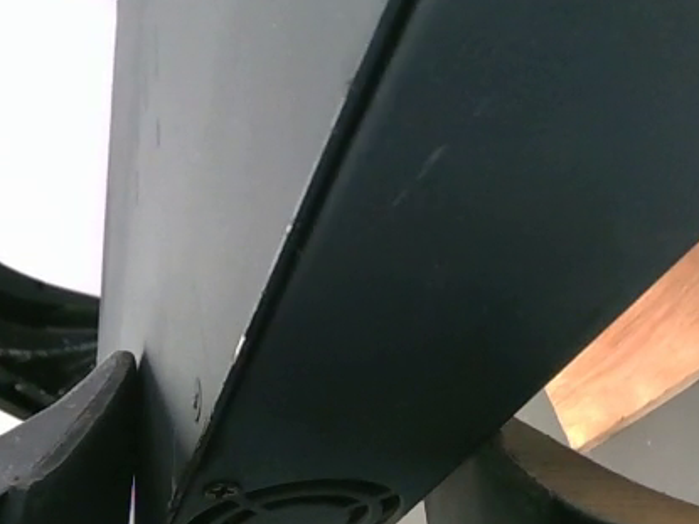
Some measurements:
Relative to the camera, the spot at pixel (369,474) sits at a depth of 9.6 centimetres.
From the spot at pixel (369,474) to the spot at pixel (455,410) it is 1.9 centimetres.
From where the picture was taken, the spot at pixel (354,391) is about 7.7 centimetres away.
By my estimate, the spot at pixel (36,314) is 38.4 centimetres from the camera.
The spot at pixel (566,347) has a depth from the camera of 7.6 centimetres.
Of the spot at pixel (656,354) and the spot at pixel (455,410), the one sitting further away is the spot at pixel (656,354).
